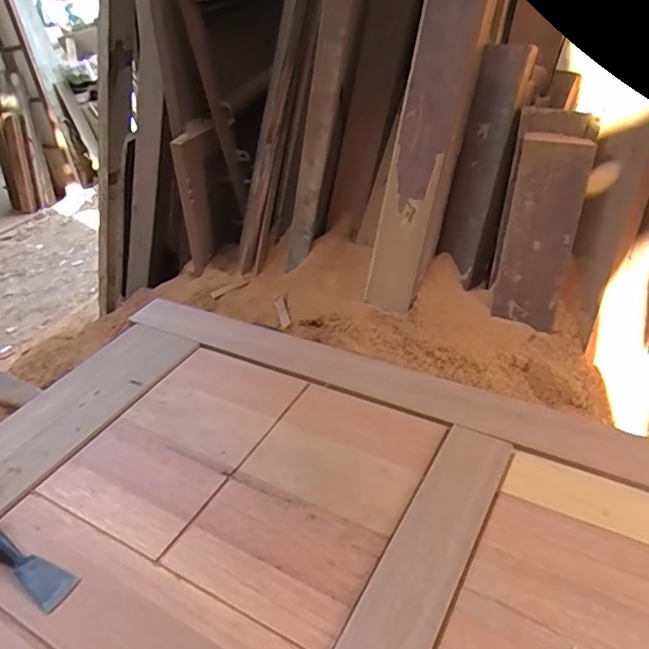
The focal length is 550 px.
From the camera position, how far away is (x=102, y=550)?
32.72 inches

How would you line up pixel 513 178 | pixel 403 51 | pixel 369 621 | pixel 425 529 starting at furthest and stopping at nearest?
1. pixel 403 51
2. pixel 513 178
3. pixel 425 529
4. pixel 369 621

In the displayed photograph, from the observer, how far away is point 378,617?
710 mm

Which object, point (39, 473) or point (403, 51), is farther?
point (403, 51)

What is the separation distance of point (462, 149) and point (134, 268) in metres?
1.337

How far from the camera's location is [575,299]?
1096 mm

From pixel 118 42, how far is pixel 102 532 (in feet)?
5.383

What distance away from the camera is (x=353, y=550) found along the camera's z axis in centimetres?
79.2

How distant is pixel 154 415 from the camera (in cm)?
106.5

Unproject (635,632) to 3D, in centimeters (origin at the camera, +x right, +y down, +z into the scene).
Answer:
(38.1, 37.7, 67.4)

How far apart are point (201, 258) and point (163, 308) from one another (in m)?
0.397

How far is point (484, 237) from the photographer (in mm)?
1138

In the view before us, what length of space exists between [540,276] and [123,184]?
1.541 meters

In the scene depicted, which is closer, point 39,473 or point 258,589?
point 258,589

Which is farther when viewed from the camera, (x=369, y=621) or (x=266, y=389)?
(x=266, y=389)

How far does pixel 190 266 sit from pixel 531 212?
3.523ft

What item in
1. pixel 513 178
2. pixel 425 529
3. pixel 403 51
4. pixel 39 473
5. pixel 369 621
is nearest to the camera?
pixel 369 621

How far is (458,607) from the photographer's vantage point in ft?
2.381

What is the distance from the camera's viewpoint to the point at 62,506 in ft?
2.979

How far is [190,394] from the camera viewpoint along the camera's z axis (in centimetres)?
110.7

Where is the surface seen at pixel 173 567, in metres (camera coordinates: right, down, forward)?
(-0.220, 0.355, 0.804)

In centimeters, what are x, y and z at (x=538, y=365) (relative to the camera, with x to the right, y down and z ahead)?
(43.2, 8.2, 111.2)

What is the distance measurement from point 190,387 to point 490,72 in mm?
852
